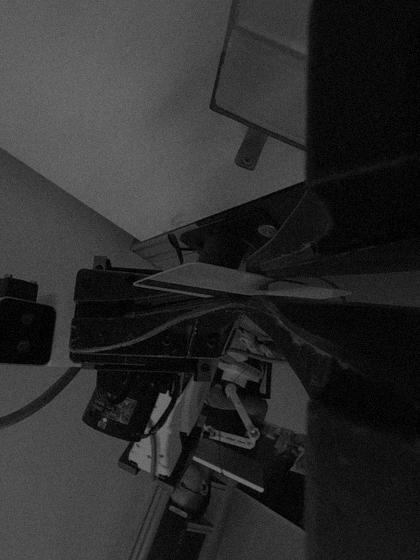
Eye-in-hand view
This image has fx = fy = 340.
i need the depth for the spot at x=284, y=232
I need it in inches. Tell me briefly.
Roughly 3.7 inches.
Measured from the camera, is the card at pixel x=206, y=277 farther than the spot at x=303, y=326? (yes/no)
yes
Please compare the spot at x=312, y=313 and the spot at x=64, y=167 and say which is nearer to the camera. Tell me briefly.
The spot at x=312, y=313 is closest.
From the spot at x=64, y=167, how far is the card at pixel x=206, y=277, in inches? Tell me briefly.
Looks like 19.8 inches.
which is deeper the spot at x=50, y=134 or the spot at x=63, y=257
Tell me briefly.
The spot at x=63, y=257 lies farther out.
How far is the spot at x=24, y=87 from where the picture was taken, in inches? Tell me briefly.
Somewhere near 15.7 inches.
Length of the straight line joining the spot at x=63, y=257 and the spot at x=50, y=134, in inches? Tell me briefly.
10.2 inches or so.
